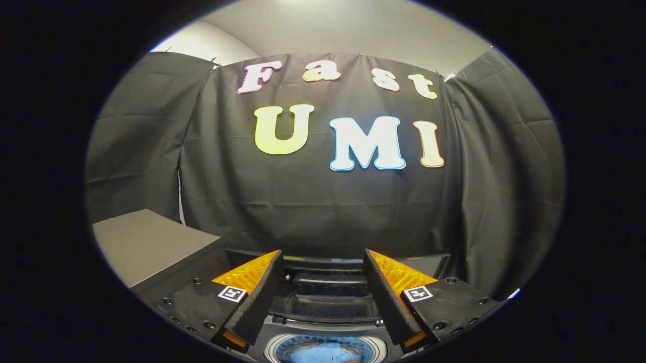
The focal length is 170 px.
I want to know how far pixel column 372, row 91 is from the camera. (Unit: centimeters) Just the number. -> 75.6
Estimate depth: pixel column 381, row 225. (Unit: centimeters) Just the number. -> 75.4
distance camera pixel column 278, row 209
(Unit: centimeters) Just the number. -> 79.2
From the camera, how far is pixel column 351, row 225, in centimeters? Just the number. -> 76.1
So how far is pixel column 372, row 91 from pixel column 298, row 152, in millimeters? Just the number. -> 586
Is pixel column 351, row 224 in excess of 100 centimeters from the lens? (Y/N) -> N.
